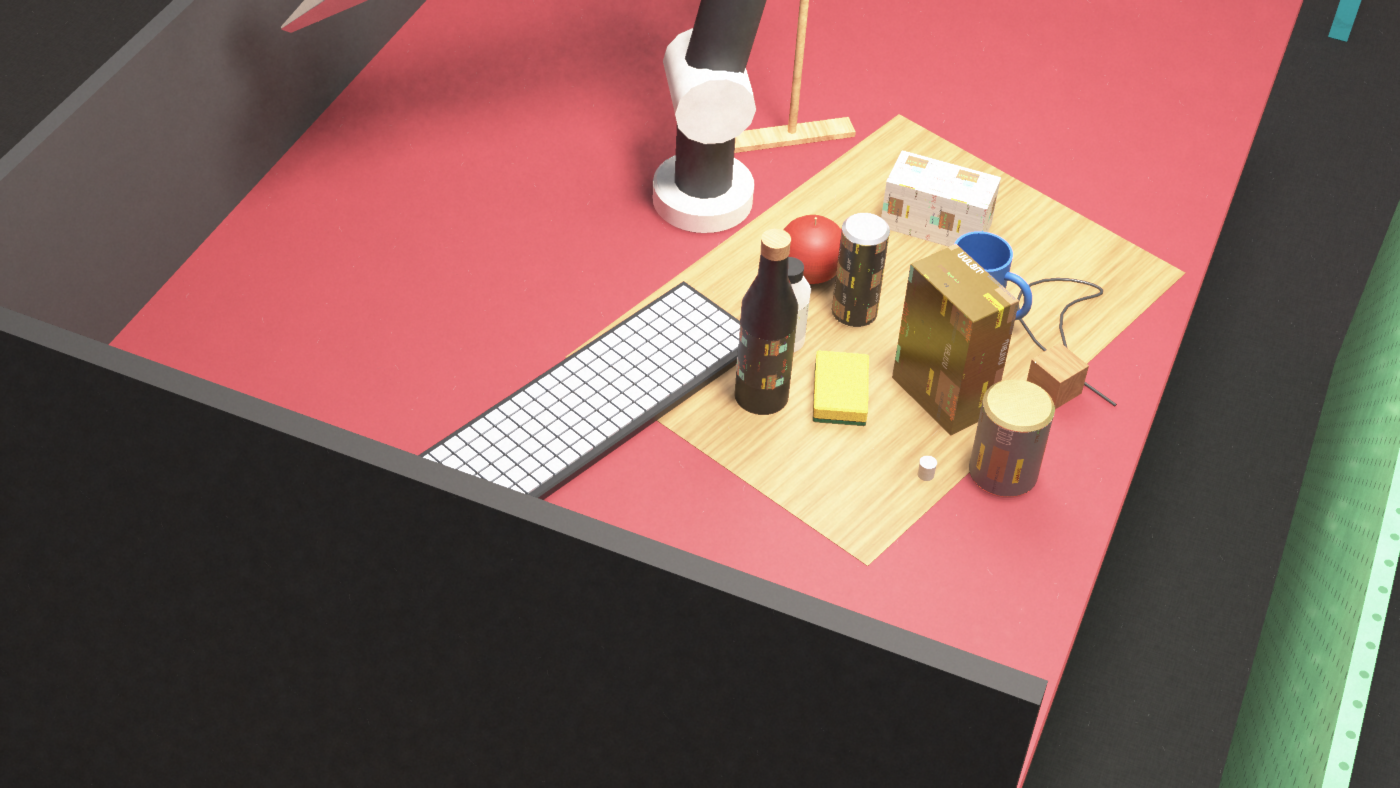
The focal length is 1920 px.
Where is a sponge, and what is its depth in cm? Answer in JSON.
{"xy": [841, 388], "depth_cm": 209.5}
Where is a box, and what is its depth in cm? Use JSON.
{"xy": [938, 199], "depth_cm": 225.5}
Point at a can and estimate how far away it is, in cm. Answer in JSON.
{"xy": [1011, 437], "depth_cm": 195.7}
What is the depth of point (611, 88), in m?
2.49
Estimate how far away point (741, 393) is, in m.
2.09
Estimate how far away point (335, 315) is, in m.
2.18
